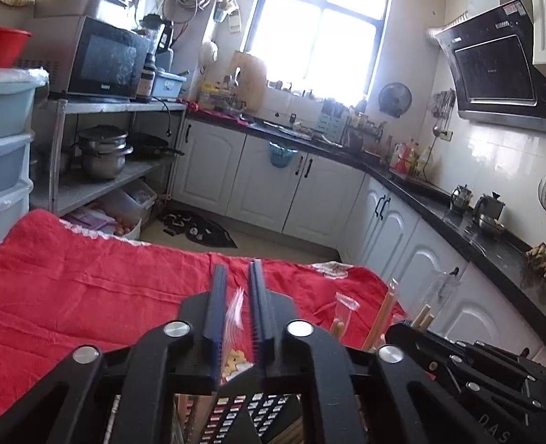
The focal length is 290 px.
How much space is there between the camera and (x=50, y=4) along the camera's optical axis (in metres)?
0.549

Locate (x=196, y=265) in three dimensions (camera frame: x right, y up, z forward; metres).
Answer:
(-0.141, -0.081, 0.532)

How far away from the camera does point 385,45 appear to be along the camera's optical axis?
2037 mm

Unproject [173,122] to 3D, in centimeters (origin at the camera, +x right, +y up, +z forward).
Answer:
(-63.5, 64.5, 174.1)

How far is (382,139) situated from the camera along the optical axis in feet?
7.245

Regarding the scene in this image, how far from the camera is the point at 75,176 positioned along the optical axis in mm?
1018

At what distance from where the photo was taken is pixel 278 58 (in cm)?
217.2

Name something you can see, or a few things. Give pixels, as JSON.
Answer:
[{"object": "bright window", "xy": [321, 29]}, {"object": "dark countertop", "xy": [471, 229]}, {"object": "range hood", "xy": [499, 68]}]

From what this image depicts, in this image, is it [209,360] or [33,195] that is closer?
[209,360]

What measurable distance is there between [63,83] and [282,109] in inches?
72.07

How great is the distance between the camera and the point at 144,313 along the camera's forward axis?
37.5 centimetres

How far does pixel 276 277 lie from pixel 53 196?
2.356 ft

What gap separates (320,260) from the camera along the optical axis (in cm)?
201.6

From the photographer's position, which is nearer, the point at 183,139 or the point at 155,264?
the point at 155,264

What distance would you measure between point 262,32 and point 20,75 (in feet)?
7.046

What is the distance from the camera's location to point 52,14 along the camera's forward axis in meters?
0.562

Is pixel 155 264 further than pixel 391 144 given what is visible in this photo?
No

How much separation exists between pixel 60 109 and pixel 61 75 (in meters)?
0.117
